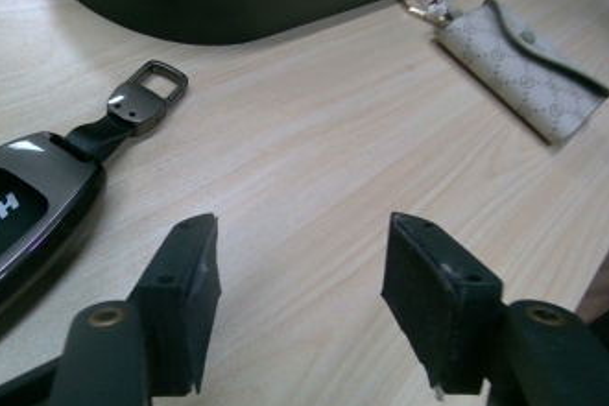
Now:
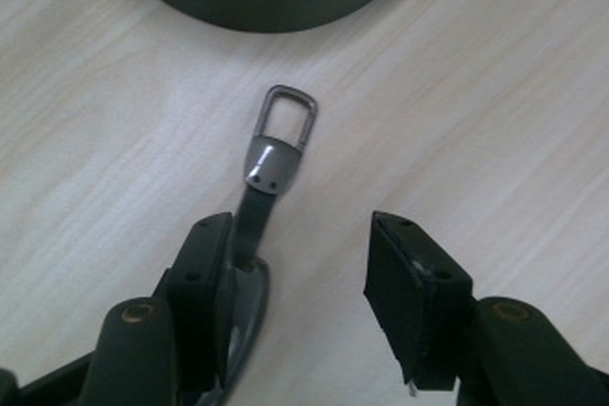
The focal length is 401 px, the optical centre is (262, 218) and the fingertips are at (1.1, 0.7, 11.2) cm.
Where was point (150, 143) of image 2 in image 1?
[24, 75]
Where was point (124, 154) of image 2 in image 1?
out of view
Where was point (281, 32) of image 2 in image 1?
[172, 40]
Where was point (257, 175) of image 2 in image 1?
[119, 103]
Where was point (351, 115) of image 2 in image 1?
[218, 100]
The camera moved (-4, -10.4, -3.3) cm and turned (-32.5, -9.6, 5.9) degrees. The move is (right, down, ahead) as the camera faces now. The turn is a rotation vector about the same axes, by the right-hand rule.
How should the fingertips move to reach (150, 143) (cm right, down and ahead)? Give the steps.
Same point in image 1: (24, 75)
Lens distortion: small
With the camera's turn undone = (24, 75) rotated by (32.5, 9.6, -5.9) degrees = (-6, -214)
Disparity in y = -214 − 143 = -357 px
Pixels from centre = -214 − 218 = -432 px
Depth = (focal length × move down − pixels from centre × move ahead) ÷ disparity = (401 × (-10.4) − (-432) × (-3.3)) ÷ (-357) = (-4170.4 − 1425.6) ÷ (-357) = -5596 ÷ (-357) = 15.7 cm
Right of the camera = (x − centre x) × depth ÷ focal length = (150 − 262) × 15.7 ÷ 401 = -4.4 cm
Down from the camera = (y − centre y) × depth ÷ focal length = (143 − 218) × 15.7 ÷ 401 = -2.9 cm
Offset = (right, down, depth) − fingertips = (-4.4, -2.9, 15.7) − (1.1, 0.7, 11.2) = (-5.5, -3.6, 4.5) cm
Between the fingers? no
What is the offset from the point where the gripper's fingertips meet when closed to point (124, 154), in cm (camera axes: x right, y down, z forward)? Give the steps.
Same point in image 1: out of view, so can't triangulate
Depth by eye ≈ 15.5 cm
Right of the camera = (x − centre x) × depth ÷ focal length = (124 − 262) × 15.5 ÷ 401 = -5.3 cm
Down from the camera = (y − centre y) × depth ÷ focal length = (154 − 218) × 15.5 ÷ 401 = -2.5 cm
Offset = (right, down, depth) − fingertips = (-5.3, -2.5, 15.5) − (1.1, 0.7, 11.2) = (-6.4, -3.2, 4.3) cm
Between the fingers? no
